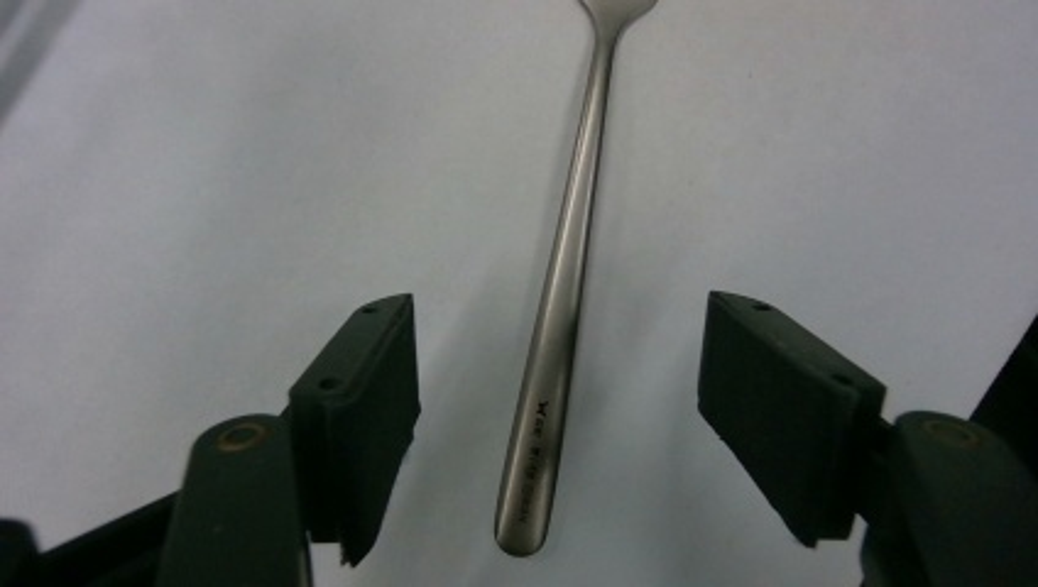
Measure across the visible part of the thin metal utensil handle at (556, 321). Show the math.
Real span ≈ 13.0 cm
Edge pixels: (515, 554), (607, 34)
Span in the image = √((607 − 515)² + (554 − 34)²) = 528 px
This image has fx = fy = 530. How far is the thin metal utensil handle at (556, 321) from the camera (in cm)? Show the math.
Depth = focal length × real span ÷ span in the image = 530 × 13.0 ÷ 528 = 13.0 cm
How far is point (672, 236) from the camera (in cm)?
13.1
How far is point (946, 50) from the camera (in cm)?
13.1
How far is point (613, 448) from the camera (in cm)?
13.0
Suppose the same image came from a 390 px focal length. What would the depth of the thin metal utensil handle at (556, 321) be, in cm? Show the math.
Depth = focal length × real span ÷ span in the image = 390 × 13.0 ÷ 528 = 9.6 cm
